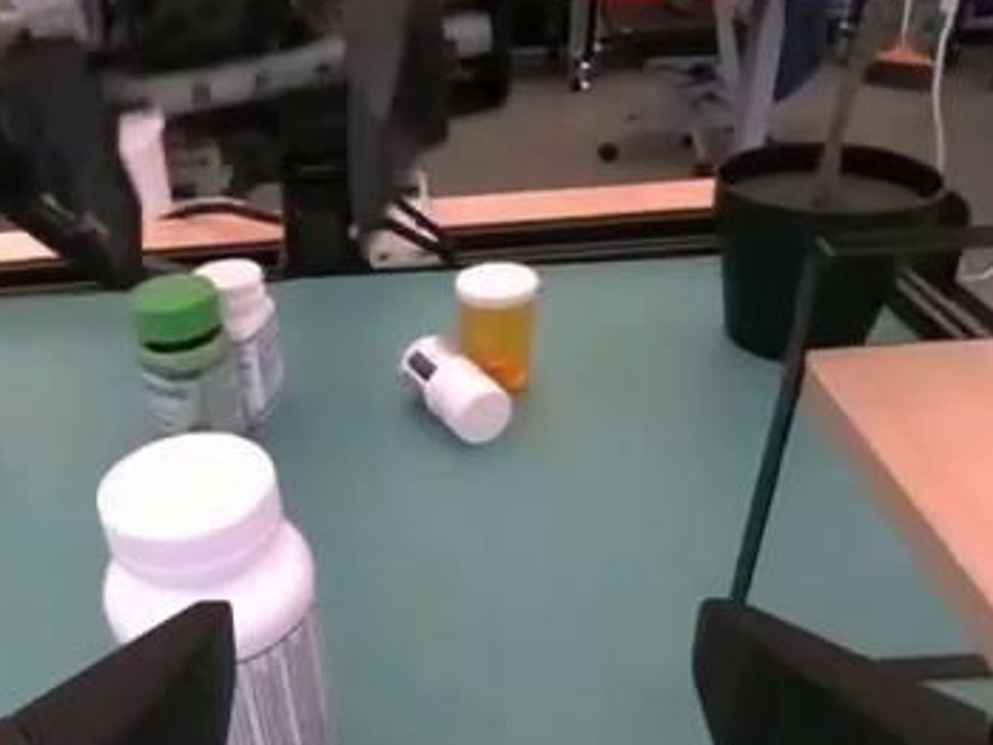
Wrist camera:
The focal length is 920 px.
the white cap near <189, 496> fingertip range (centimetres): 16.1
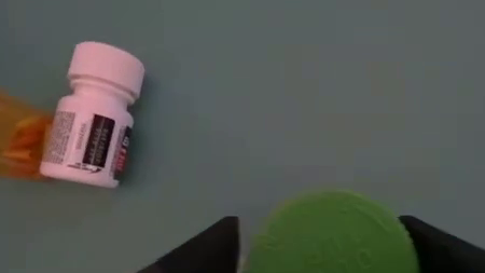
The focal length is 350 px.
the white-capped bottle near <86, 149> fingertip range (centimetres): 12.3
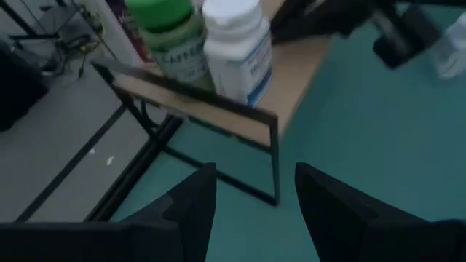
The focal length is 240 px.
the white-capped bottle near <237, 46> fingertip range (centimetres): 9.1
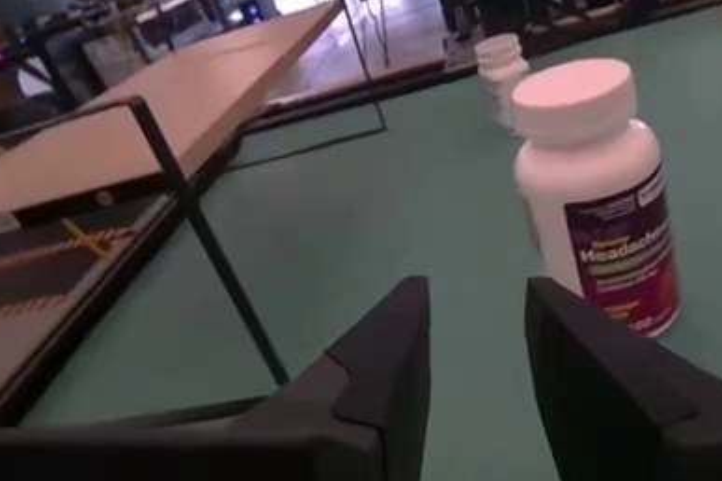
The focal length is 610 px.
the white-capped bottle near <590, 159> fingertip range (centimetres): 16.3
